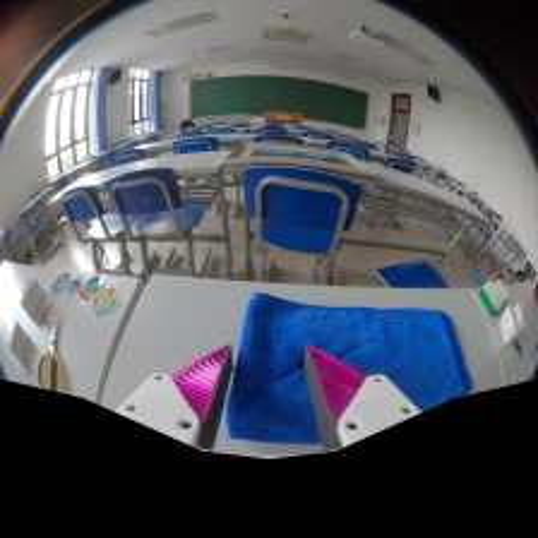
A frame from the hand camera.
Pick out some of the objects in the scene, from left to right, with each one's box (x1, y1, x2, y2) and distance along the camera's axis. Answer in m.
- colorful sticker: [94, 288, 120, 317]; 0.231 m
- white desk: [101, 276, 502, 456]; 0.220 m
- blue chair: [106, 168, 211, 276]; 0.714 m
- blue chair: [115, 149, 144, 166]; 1.286 m
- green chalkboard: [192, 77, 367, 127]; 4.445 m
- blue towel: [226, 293, 473, 444]; 0.182 m
- blue chair: [245, 166, 360, 283]; 0.685 m
- blue chair: [327, 142, 370, 161]; 1.432 m
- blue chair: [377, 259, 449, 288]; 0.819 m
- blue chair: [384, 159, 413, 173]; 1.439 m

